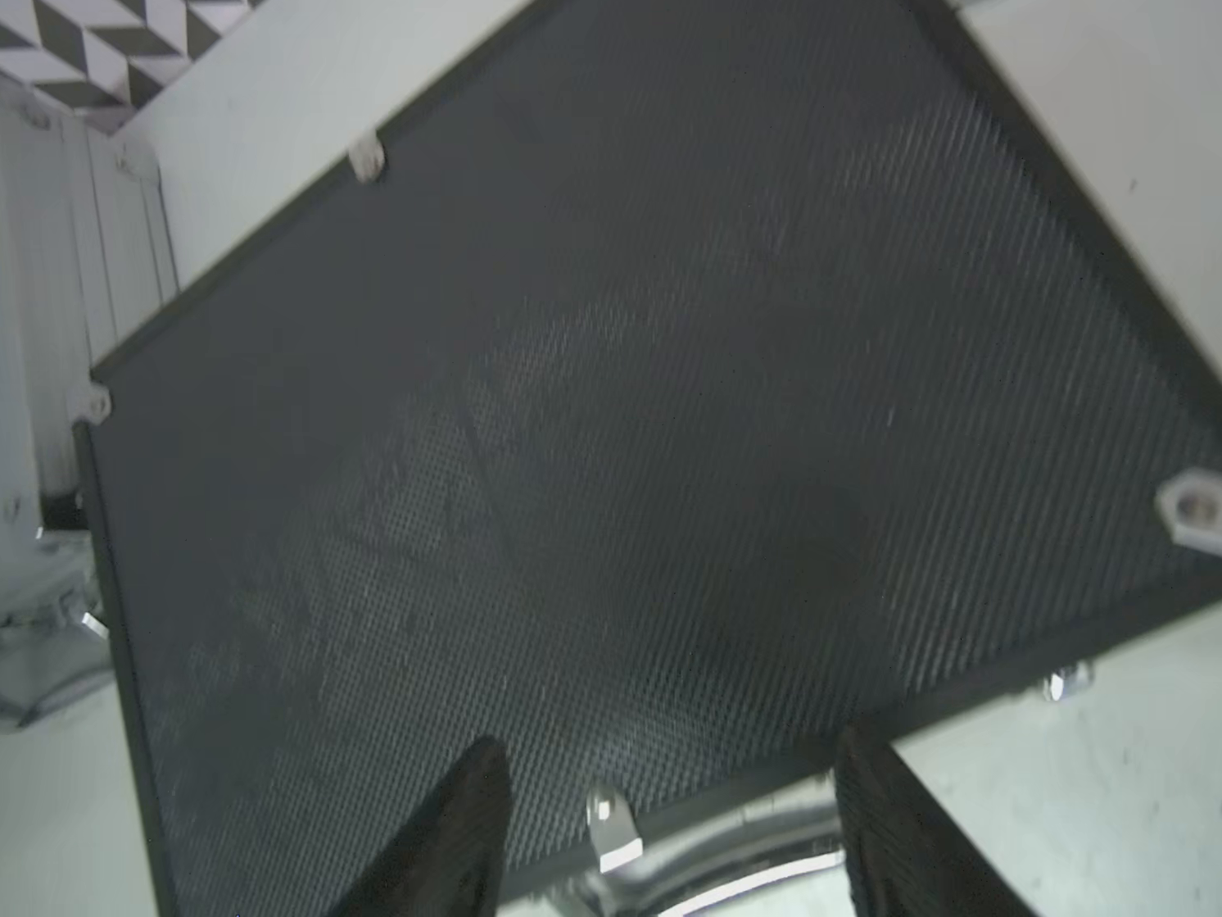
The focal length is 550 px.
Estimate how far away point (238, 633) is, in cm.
16.6
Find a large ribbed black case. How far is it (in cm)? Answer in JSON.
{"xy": [655, 440], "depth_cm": 13.6}
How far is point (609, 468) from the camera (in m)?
0.138
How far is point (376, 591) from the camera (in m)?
0.154
